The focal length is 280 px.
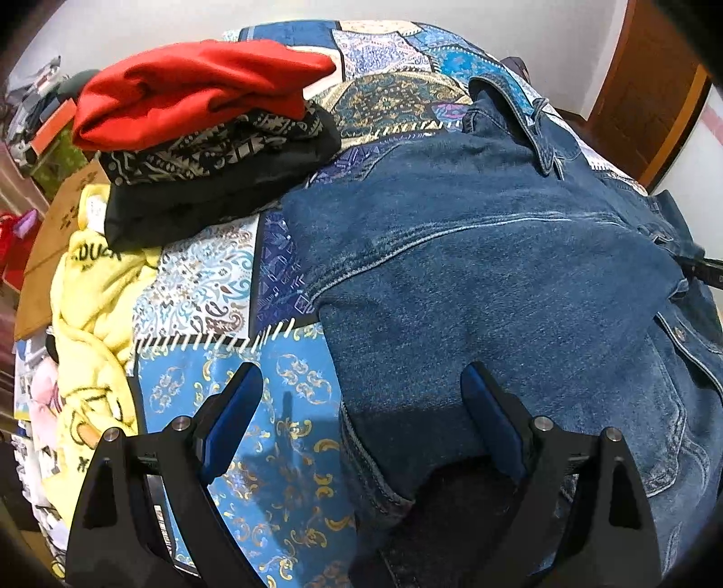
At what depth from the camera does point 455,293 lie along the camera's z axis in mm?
120

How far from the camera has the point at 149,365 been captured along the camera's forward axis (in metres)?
0.17

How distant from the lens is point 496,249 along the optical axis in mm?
129

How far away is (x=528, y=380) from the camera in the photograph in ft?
0.30

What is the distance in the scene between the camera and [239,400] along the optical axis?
87 millimetres

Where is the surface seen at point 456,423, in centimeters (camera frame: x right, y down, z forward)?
(3.6, 5.0, 9.4)

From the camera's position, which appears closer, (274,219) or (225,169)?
(225,169)

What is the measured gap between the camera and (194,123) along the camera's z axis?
5.67 inches

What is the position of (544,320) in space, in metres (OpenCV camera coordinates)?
(0.081, 0.012, 0.104)

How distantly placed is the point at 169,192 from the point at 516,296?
11.01 inches

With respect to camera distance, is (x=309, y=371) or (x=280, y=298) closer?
(x=309, y=371)

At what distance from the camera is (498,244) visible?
13.1cm

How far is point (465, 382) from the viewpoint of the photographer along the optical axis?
96mm

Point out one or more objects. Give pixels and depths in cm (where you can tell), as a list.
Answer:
- blue denim jacket (496,271): 12.2 cm
- patchwork quilt (216,289): 20.3 cm
- yellow garment (90,294)

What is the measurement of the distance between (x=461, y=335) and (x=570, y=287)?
66 millimetres

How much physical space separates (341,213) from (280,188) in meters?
0.11

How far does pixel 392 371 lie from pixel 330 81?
0.50m

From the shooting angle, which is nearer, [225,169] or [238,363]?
[238,363]
